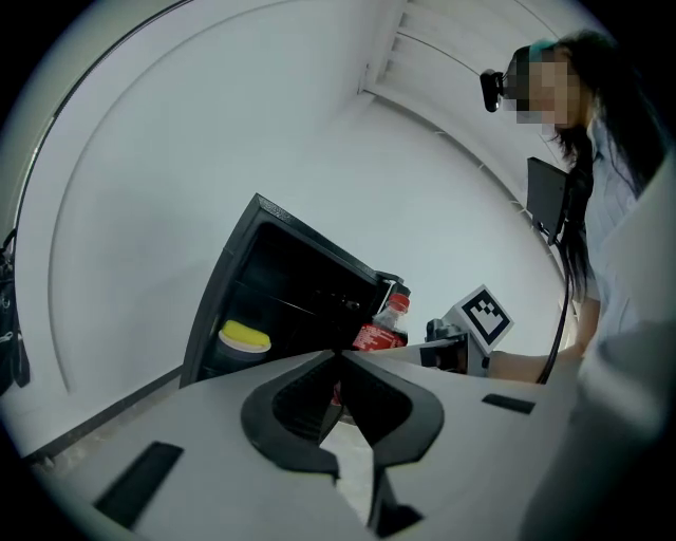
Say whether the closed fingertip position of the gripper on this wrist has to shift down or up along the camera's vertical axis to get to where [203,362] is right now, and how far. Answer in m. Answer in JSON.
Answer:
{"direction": "down", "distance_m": 0.142}

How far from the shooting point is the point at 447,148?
3.865ft

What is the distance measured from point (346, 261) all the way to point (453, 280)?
3.631 ft

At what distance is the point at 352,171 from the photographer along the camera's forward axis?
1021 millimetres

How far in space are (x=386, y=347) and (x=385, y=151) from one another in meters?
1.426

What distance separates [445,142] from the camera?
1.189 m

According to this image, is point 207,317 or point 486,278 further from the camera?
point 486,278

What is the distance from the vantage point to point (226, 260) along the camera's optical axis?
0.236 metres

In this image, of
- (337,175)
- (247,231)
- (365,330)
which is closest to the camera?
(365,330)

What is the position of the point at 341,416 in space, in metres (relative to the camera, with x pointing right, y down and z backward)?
(0.008, 0.397, -0.344)

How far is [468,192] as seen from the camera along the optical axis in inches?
45.14

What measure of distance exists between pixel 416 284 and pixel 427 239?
13.41 inches

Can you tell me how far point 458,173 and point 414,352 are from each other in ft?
5.826

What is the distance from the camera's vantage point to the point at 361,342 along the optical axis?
0.582ft

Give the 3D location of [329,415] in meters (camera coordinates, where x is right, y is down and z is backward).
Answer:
(-0.027, 0.393, -0.344)

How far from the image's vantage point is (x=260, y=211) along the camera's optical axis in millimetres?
249

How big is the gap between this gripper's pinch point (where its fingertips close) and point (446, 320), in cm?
15.4

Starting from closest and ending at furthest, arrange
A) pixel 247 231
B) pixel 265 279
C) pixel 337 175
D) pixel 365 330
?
pixel 365 330, pixel 247 231, pixel 265 279, pixel 337 175

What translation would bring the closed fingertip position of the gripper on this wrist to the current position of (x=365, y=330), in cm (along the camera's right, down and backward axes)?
(2.5, 1.9, -7.6)

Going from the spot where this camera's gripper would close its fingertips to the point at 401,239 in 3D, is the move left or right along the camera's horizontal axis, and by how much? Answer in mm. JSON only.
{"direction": "right", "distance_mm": 420}

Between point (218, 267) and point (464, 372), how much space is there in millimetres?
360

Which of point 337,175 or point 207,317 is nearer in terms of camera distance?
point 207,317

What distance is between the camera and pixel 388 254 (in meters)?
1.011

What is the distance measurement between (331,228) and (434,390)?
0.970 meters

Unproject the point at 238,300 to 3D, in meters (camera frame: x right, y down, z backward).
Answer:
(-0.360, 0.106, -0.511)

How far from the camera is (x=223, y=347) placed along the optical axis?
0.367 m
